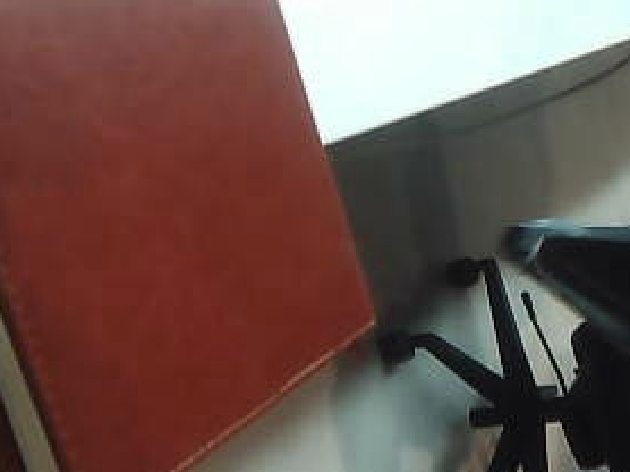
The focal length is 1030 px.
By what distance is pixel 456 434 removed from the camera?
202.4 centimetres

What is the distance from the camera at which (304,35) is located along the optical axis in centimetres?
37.3

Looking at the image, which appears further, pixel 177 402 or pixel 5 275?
pixel 177 402

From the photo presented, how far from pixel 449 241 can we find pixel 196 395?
6.412 ft

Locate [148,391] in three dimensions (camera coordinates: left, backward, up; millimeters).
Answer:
(37, -228, -35)

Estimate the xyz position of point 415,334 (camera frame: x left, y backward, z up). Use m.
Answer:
(-0.190, -1.933, -0.186)

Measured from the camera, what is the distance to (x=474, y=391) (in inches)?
78.77

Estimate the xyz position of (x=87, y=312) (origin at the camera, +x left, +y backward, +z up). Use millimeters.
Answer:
(48, -217, -16)

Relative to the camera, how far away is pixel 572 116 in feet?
9.964

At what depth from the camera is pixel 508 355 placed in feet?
6.784

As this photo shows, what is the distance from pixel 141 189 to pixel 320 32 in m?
0.162

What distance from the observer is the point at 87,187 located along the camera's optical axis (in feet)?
0.739

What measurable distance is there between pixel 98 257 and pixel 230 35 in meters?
0.091

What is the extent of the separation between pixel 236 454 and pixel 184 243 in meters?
1.232

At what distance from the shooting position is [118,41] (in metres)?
0.245

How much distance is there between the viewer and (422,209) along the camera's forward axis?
82.55 inches

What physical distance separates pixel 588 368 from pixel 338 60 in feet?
5.134

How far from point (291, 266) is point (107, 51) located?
3.24 inches

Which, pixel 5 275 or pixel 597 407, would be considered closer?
pixel 5 275

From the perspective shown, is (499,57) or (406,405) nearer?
(499,57)

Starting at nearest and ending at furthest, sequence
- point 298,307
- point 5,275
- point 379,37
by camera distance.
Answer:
point 5,275, point 298,307, point 379,37

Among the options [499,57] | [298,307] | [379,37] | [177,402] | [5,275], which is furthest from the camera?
[499,57]

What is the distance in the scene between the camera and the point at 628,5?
809 millimetres
